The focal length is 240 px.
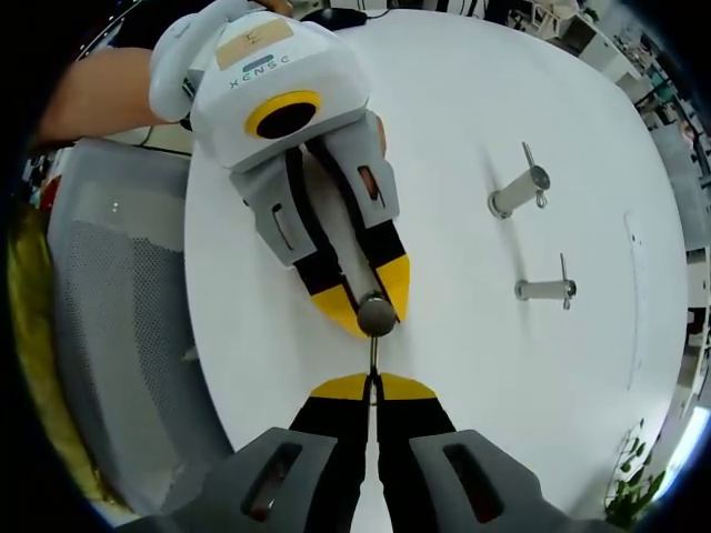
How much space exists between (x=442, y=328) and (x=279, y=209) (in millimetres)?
144

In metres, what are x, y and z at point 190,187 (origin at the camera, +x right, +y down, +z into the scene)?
(-0.191, -0.091, 0.190)

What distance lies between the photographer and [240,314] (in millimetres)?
179

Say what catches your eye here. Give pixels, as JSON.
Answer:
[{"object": "loose cotter pin", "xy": [374, 353]}]

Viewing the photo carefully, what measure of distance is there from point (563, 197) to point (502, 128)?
0.101 metres

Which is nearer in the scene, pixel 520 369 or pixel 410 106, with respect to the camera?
pixel 520 369

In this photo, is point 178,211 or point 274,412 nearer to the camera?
point 274,412

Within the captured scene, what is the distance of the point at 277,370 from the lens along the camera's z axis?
0.175 meters

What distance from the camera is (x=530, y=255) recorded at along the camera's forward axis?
0.178 m

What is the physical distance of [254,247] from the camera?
0.183 metres

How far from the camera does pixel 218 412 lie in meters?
0.172

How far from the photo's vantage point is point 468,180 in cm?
18.4

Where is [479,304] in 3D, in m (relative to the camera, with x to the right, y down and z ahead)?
(0.091, 0.027, 0.176)

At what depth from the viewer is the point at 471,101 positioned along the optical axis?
0.192 m

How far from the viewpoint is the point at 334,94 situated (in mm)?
65

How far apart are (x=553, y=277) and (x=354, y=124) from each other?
0.706 ft

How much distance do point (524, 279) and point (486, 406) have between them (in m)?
0.121

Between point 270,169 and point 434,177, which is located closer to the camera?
point 270,169
